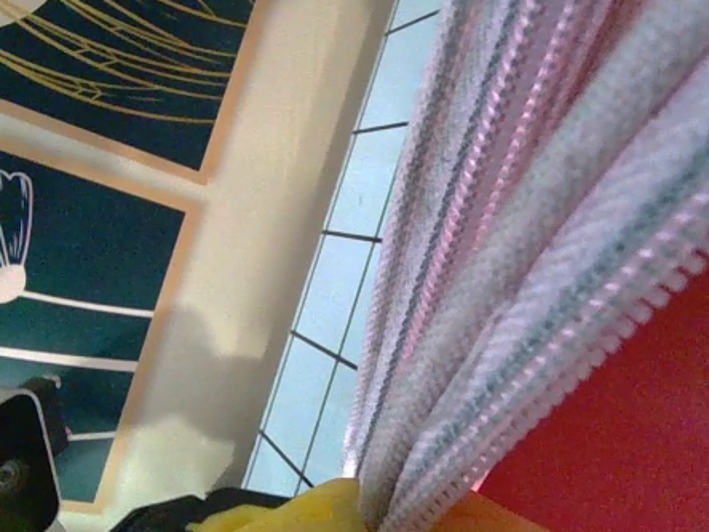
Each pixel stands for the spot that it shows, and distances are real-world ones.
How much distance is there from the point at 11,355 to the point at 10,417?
48.0cm

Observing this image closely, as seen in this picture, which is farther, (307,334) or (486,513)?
(307,334)

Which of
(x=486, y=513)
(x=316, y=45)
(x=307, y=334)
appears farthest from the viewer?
(x=316, y=45)

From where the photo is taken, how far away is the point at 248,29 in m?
0.644

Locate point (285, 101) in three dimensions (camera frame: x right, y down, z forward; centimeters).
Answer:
(-7.2, -17.1, 66.6)

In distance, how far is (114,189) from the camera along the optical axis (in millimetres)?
605

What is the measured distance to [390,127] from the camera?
548 millimetres

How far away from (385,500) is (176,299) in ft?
1.935

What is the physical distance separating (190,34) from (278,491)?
1.431ft

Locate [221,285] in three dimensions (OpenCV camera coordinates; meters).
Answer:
(-0.138, 0.020, 0.659)

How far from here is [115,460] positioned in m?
0.631

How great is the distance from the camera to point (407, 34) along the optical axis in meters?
0.572

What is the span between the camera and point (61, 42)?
1.881ft

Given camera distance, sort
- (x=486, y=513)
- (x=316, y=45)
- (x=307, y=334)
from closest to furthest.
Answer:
(x=486, y=513), (x=307, y=334), (x=316, y=45)

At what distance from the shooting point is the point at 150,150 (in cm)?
61.6

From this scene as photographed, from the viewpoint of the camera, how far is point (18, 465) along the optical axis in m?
0.163

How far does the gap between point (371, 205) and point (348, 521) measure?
46.9 cm

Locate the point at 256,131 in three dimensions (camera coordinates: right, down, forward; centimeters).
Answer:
(-10.1, -13.8, 65.8)

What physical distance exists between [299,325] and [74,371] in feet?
0.728

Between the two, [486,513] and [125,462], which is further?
[125,462]

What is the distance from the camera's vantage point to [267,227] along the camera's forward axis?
673 millimetres

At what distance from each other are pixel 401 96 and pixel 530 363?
19.93 inches
